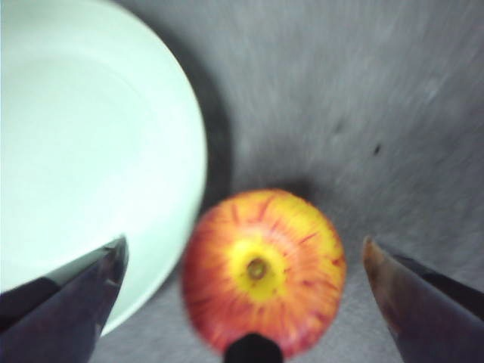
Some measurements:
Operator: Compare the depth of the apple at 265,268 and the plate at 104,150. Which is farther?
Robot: The plate lies farther out.
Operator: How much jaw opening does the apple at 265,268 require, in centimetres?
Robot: It's about 6 centimetres across.
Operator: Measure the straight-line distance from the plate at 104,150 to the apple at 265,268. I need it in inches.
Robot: It's about 5 inches.
